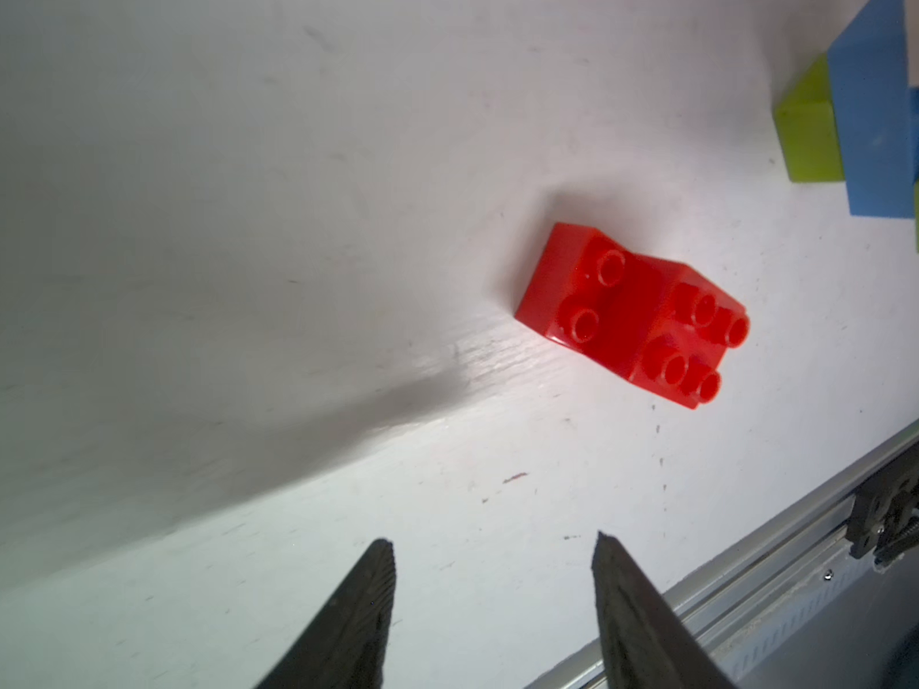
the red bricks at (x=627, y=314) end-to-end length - 6.1 cm.
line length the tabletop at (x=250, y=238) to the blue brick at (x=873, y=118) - 18.1 cm.
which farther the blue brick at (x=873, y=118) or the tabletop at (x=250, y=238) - The blue brick.
